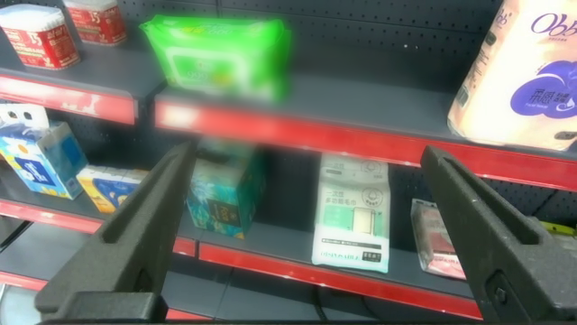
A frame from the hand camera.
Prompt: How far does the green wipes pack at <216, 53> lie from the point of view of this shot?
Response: roughly 377 millimeters

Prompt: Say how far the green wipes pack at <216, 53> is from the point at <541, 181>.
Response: roughly 457 millimeters

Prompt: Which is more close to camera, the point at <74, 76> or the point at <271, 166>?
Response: the point at <74, 76>

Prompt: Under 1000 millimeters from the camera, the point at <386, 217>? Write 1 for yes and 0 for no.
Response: 1

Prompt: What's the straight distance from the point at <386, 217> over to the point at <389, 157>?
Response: roughly 302 millimeters

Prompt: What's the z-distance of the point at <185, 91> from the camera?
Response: roughly 442 millimeters

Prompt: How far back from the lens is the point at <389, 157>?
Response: roughly 404 millimeters

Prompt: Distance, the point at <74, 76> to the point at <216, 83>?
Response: roughly 230 millimeters

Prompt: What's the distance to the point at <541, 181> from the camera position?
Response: roughly 392 millimeters

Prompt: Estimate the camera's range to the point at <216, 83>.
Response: roughly 410 millimeters

